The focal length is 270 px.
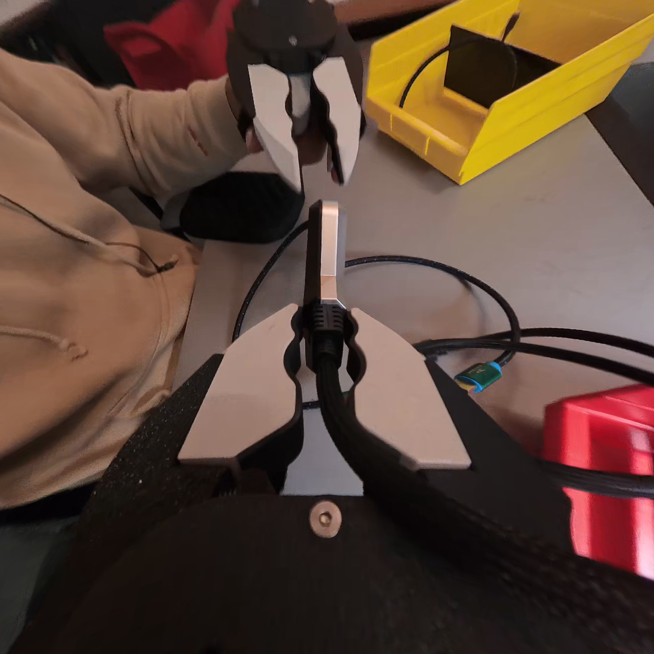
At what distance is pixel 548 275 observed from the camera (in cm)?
29.9

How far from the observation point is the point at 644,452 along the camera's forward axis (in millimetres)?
213

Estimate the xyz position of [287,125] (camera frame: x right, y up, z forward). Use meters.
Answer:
(-0.027, 0.138, 0.187)

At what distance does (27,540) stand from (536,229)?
0.719 meters

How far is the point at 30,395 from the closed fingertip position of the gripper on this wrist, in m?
0.279

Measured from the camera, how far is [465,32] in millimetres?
382

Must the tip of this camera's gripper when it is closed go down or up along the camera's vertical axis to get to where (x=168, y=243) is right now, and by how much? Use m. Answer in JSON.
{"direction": "up", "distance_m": 0.119}

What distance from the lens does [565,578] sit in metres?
0.043

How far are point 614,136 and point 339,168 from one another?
1.452 ft

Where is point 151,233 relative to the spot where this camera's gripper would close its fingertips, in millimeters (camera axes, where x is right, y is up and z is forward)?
(-267, 134, 275)

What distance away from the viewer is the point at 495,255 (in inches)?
12.56

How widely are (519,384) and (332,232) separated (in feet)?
0.782

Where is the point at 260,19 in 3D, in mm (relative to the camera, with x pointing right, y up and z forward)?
(-47, 218, 195)

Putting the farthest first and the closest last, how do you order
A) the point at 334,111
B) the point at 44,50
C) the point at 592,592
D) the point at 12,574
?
the point at 44,50 > the point at 12,574 > the point at 334,111 > the point at 592,592

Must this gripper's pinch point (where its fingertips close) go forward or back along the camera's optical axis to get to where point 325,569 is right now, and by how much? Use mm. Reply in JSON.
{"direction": "back", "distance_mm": 101}

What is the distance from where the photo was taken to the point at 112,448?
11.85 inches

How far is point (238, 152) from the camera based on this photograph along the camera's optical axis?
0.343m

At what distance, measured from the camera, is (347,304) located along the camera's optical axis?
0.320 meters

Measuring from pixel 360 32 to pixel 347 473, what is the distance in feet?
2.780

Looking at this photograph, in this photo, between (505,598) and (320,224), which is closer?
(505,598)

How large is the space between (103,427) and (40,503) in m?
0.156

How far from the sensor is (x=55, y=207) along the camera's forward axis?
0.266 meters

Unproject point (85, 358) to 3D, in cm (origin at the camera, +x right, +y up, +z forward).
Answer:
(-24.1, -3.2, 27.3)

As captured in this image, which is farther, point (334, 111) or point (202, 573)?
point (334, 111)

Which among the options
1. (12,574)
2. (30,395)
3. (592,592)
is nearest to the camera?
(592,592)

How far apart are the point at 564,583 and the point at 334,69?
0.906 ft

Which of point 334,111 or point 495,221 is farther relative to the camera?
point 495,221
